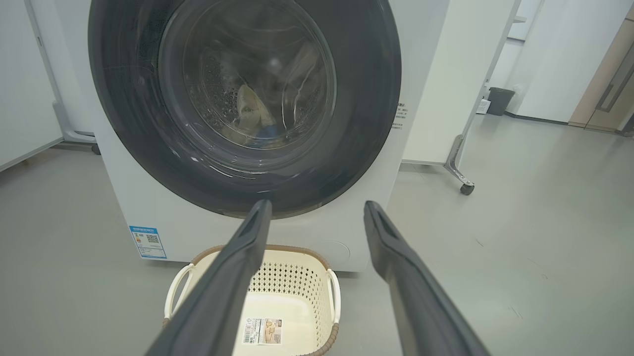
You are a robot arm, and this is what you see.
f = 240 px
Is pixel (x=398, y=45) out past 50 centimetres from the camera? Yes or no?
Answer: No.
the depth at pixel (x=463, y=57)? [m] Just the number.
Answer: 1.005
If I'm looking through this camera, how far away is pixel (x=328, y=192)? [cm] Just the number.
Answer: 45.6
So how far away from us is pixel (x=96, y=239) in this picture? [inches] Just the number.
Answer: 26.8
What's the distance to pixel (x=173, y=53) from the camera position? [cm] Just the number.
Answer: 38.8
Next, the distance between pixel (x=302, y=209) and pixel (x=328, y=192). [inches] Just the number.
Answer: 2.5
